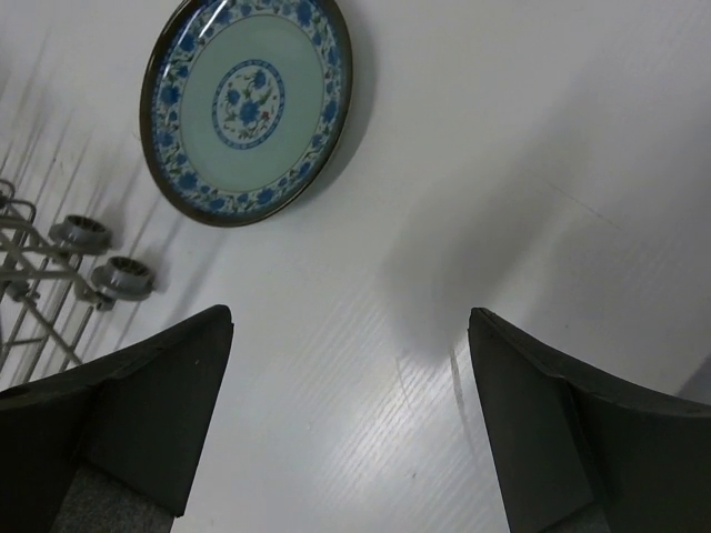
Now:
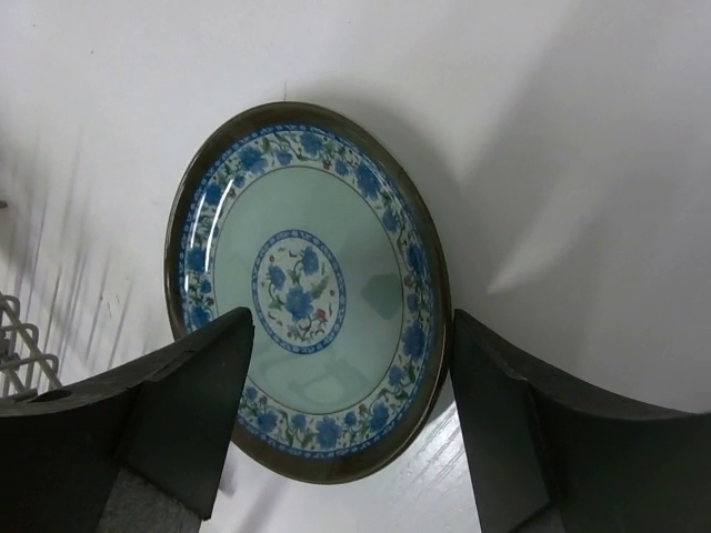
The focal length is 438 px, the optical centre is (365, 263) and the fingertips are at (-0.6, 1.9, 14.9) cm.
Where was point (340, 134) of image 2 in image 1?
out of view
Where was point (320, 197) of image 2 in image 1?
[269, 33]
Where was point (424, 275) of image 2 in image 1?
[338, 63]
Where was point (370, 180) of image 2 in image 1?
[306, 13]
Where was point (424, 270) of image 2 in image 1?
[338, 59]
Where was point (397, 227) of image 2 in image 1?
[321, 40]
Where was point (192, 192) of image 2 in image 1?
[171, 39]
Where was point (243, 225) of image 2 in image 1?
[209, 64]
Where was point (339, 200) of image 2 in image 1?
[283, 33]
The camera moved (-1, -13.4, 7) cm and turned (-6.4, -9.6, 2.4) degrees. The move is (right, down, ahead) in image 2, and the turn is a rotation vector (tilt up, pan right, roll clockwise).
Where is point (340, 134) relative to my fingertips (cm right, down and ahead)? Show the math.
In image 1: out of view, so can't triangulate
Depth by eye ≈ 15.0 cm
Right of the camera = (x - centre x) * depth / focal length = (340 - 365) * 15.0 / 438 = -0.9 cm
Down from the camera = (y - centre y) * depth / focal length = (134 - 263) * 15.0 / 438 = -4.4 cm
From the fingertips = (right, down, depth) - fingertips = (-0.9, -4.4, 15.0) - (-0.6, 1.9, 14.9) = (-0.3, -6.3, 0.1) cm
Between the fingers? no
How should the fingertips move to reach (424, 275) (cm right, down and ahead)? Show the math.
In image 1: (338, 63)
Lens distortion: small
Without the rotation = (338, 63) rotated by (6.4, 9.6, -2.4) degrees = (402, 0)
Disparity in y = 0 - 275 = -275 px
Pixels from centre = 0 - 263 = -263 px
Depth = (focal length * move down - pixels from centre * move ahead) / disparity = (438 * (-13.4) - (-263) * 7) / (-275) = (-5869.2 - (-1841)) / (-275) = -4028.2 / (-275) = 14.6 cm
Right of the camera = (x - centre x) * depth / focal length = (424 - 365) * 14.6 / 438 = 2.0 cm
Down from the camera = (y - centre y) * depth / focal length = (275 - 263) * 14.6 / 438 = 0.4 cm
From the fingertips = (right, down, depth) - fingertips = (2.0, 0.4, 14.6) - (-0.6, 1.9, 14.9) = (2.6, -1.5, -0.3) cm
Between the fingers? maybe
